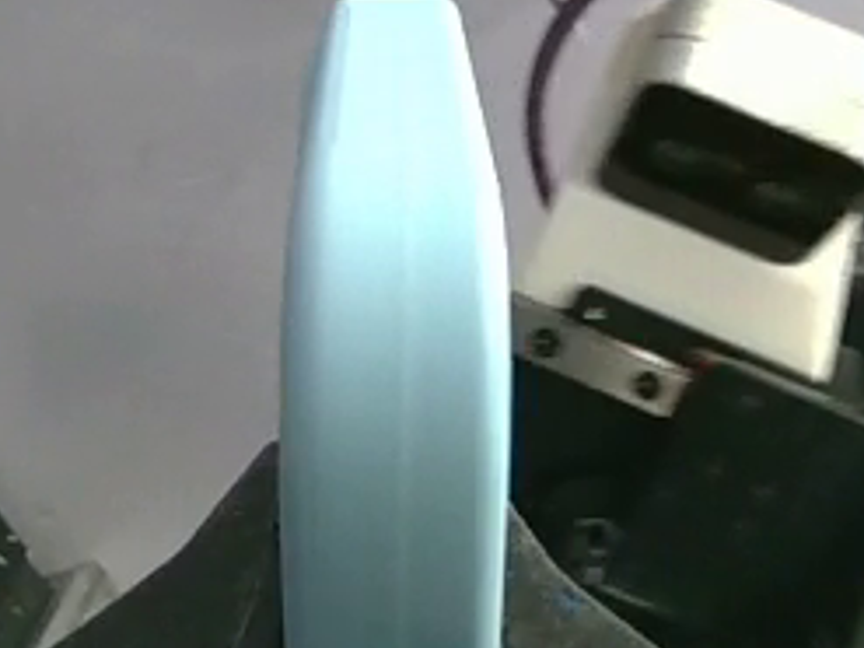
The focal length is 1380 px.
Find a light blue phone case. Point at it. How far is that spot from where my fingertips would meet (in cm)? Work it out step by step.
Where the fingertips would meet: pixel (376, 483), depth ~ 14.9 cm
Light blue phone case: pixel (400, 306), depth ~ 8.1 cm
Forward = object depth - fingertip depth = 8.1 - 14.9 = -6.8 cm
Right of the fingertips ~ 0.2 cm
Down from the fingertips ~ -1.9 cm
Total distance = sqrt(forward**2 + right**2 + down**2) = sqrt((-6.8)**2 + 0.2**2 + (-1.9)**2) = 7.1 cm
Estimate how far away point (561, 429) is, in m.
0.25
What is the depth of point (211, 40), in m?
0.71
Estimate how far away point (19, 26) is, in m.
0.71
